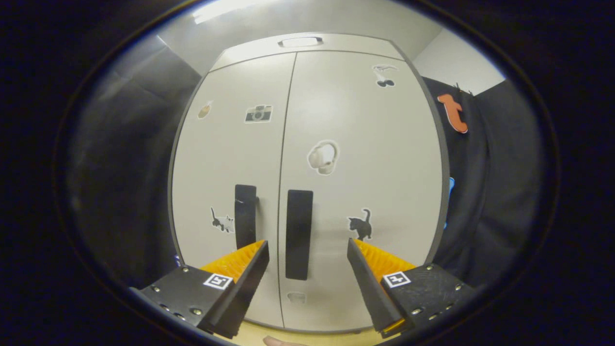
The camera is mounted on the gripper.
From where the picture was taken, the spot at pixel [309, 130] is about 215mm away.
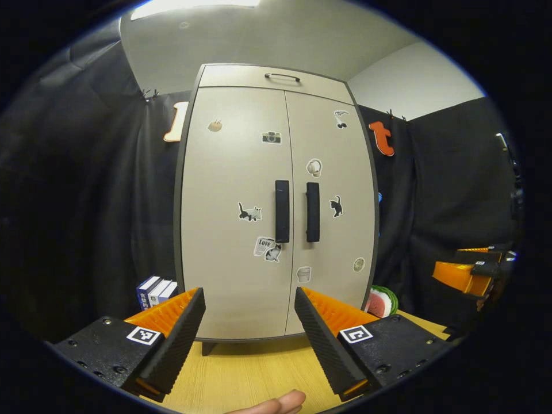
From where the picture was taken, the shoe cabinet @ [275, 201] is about 372mm away.
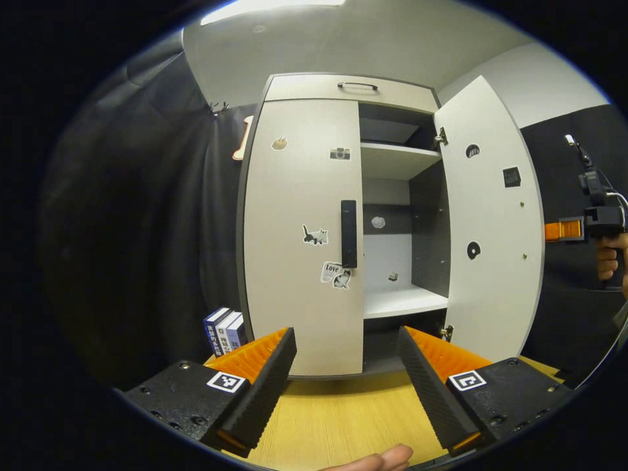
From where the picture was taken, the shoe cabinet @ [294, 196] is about 420mm away.
